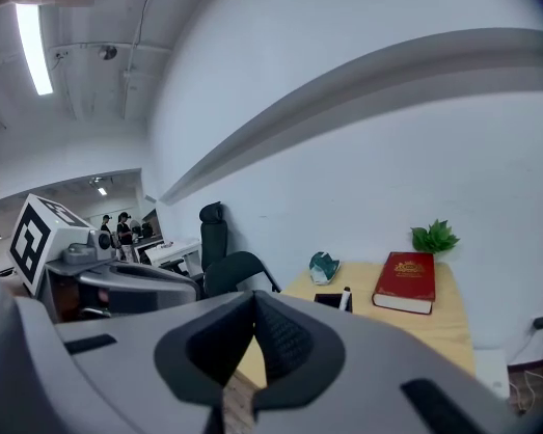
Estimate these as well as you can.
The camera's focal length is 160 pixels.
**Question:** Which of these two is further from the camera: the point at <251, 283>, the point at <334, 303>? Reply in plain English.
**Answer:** The point at <251, 283> is further.

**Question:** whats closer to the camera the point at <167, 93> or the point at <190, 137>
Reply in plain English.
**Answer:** That's the point at <190, 137>.

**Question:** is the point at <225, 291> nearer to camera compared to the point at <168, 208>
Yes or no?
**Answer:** yes

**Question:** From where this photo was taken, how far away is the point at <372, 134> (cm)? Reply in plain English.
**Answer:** 52.0 centimeters.

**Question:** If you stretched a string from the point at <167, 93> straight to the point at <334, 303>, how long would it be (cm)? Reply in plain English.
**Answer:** It comes to 234.3 centimeters.

